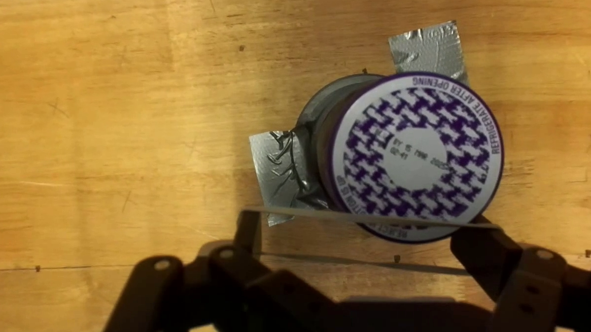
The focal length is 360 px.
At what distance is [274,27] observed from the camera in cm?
26.2

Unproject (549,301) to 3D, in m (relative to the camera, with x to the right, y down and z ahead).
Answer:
(0.060, 0.032, 0.086)

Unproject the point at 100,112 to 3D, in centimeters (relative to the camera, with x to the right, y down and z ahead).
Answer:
(-15.0, -4.1, 27.6)

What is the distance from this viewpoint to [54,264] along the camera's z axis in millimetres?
294

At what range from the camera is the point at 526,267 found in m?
0.105

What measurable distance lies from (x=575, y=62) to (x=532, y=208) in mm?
106

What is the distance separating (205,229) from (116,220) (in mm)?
72

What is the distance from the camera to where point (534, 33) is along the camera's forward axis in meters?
0.254

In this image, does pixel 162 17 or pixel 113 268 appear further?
pixel 113 268

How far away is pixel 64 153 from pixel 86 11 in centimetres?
11.0

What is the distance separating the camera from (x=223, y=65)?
267 millimetres

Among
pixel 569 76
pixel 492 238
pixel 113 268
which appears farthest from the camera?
pixel 113 268

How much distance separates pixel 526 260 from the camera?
0.110 meters

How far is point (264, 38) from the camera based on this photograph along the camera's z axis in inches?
10.36

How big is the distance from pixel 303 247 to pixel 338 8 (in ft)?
0.587

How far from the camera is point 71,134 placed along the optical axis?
0.917ft

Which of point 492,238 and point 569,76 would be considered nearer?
point 492,238
